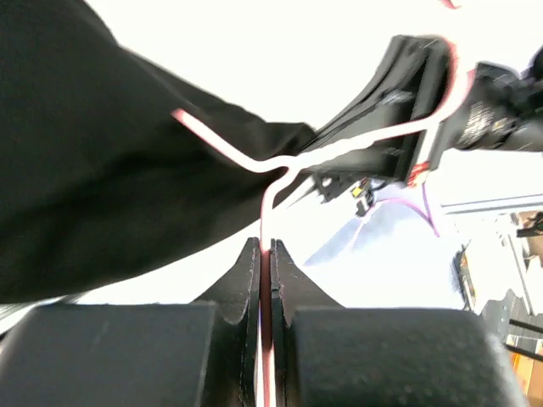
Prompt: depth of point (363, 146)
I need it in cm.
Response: 24.0

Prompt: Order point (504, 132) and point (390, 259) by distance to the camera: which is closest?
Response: point (504, 132)

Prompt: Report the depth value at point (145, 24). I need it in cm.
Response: 38.5

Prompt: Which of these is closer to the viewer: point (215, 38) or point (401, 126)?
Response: point (401, 126)

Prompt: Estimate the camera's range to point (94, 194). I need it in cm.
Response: 18.7

